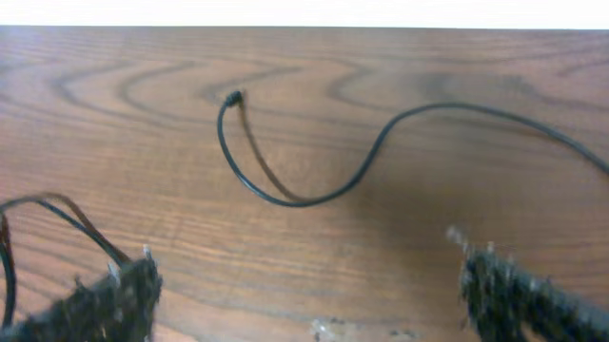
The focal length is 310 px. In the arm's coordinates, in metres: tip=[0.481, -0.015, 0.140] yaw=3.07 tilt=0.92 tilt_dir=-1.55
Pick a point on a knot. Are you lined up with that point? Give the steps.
Knot: pixel (235, 98)
Where the gripper would land, going straight down: (327, 310)
Offset right in the image: about -0.089 m
Offset up in the image: about 0.200 m
Image right, in the arm's axes = (cos(yaw), sin(yaw)) = (cos(3.07), sin(3.07)) = (-0.997, 0.072)
Image up, in the arm's axes = (-sin(yaw), cos(yaw)) = (-0.072, -0.997)
Move = offset right * image right + offset up * image up = -0.089 * (-0.997, 0.072) + 0.200 * (-0.072, -0.997) = (0.074, -0.206) m
New position = tip + move = (0.481, -0.015) + (0.074, -0.206) = (0.555, -0.221) m
Distance to move = sqrt(0.074^2 + (-0.206)^2) = 0.219 m
Lined up (within 0.02 m)? 0.219 >= 0.02, so no
